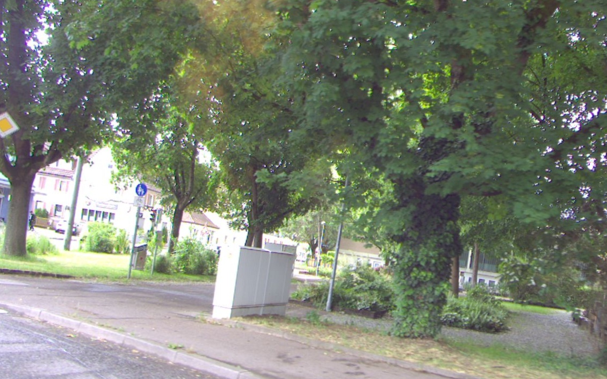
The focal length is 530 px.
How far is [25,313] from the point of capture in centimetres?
848

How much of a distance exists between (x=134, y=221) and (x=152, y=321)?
56102 millimetres

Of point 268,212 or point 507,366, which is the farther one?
point 268,212

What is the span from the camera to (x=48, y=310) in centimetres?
861

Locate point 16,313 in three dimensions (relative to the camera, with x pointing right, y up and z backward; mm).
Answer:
(-4279, -1835, -8610)

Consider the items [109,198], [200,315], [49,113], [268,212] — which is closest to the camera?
[200,315]

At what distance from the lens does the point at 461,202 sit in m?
9.59

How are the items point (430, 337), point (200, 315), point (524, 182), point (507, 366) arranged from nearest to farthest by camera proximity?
1. point (524, 182)
2. point (507, 366)
3. point (430, 337)
4. point (200, 315)

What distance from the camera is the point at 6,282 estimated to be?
1223 cm

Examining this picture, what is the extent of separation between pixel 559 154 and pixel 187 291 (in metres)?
11.3

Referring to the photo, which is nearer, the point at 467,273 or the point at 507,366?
the point at 507,366

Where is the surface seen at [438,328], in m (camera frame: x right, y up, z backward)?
(2.46, -2.43, -9.23)

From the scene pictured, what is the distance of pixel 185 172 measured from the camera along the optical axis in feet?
111

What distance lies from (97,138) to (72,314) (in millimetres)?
12156

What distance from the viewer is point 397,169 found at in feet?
24.7

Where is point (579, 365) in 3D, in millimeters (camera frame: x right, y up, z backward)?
(4938, -3004, -8645)

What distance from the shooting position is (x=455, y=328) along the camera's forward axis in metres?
14.8

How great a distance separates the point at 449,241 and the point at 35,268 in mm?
12264

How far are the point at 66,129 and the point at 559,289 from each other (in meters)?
15.0

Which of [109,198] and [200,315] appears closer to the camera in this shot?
[200,315]

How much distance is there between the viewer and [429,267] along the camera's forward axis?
935 cm

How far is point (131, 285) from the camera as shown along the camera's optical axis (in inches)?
645

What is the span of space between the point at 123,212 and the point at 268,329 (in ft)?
174
